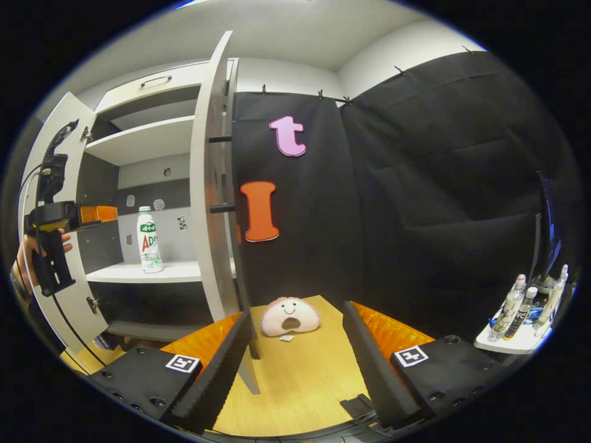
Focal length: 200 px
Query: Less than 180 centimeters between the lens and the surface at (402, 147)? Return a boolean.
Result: True
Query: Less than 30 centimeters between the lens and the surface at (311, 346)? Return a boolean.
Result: False
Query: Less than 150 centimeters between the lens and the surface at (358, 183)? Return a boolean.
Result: True
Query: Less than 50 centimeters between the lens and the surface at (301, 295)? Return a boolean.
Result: False
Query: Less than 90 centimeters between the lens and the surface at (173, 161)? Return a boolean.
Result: True
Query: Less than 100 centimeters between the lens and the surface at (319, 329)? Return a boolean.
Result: True
